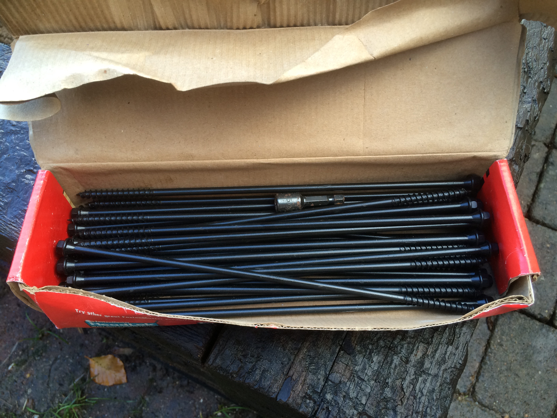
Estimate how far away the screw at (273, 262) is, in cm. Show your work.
Opposite edges: (56, 270), (478, 252)
True size: about 26.0 cm
Size in the image = sqrt((478 - 56)^2 + (270 - 252)^2) = 422 px
Focal length: about 470 px
Distance from the camera = focal length * true size / size in the image = 470 * 26.0 / 422 = 29.0 cm
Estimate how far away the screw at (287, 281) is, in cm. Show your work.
Opposite edges: (58, 246), (468, 308)
True size: about 24.8 cm
Size in the image = sqrt((468 - 58)^2 + (308 - 246)^2) = 415 px
Distance from the camera = focal length * true size / size in the image = 470 * 24.8 / 415 = 28.1 cm
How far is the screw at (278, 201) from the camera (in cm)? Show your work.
Opposite edges: (89, 208), (459, 196)
True size: about 24.4 cm
Size in the image = sqrt((459 - 89)^2 + (208 - 196)^2) = 370 px
Distance from the camera = focal length * true size / size in the image = 470 * 24.4 / 370 = 31.0 cm
